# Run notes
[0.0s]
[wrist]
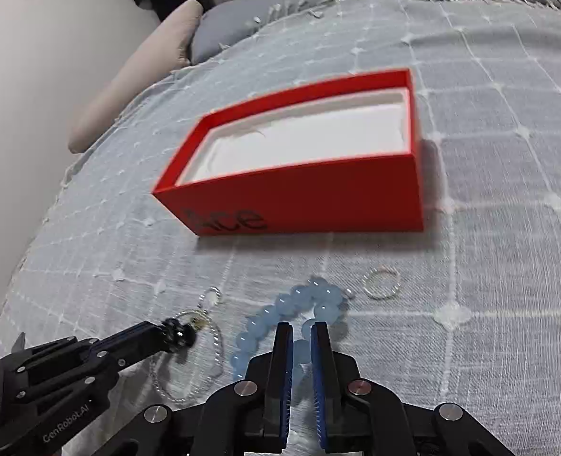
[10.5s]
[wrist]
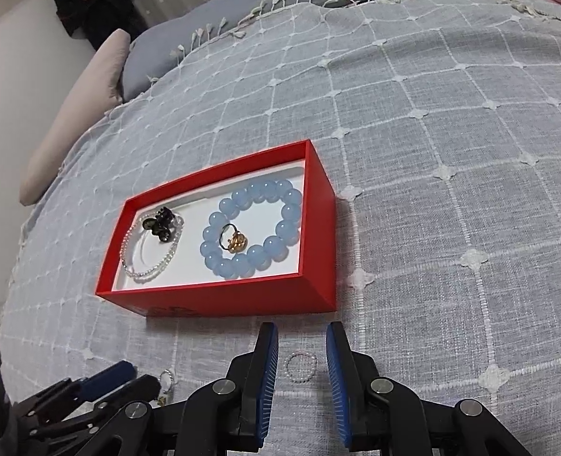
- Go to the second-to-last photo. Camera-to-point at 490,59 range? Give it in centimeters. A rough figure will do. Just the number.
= 22
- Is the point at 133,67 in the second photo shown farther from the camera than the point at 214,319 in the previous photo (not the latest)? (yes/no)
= Yes
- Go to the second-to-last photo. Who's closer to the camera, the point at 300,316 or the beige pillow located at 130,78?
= point at 300,316
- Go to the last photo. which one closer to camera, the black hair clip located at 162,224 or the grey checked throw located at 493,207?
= grey checked throw
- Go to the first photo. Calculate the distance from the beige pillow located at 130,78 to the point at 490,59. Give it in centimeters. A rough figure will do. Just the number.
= 94
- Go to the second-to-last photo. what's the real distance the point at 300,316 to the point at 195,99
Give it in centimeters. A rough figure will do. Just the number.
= 49
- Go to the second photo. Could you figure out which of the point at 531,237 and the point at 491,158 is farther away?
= point at 491,158
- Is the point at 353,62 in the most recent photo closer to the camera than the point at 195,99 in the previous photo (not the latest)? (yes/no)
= Yes
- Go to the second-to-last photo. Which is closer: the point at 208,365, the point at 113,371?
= point at 113,371
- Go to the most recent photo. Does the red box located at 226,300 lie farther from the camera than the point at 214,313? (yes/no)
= No
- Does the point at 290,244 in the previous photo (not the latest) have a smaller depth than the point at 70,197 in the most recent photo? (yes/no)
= Yes
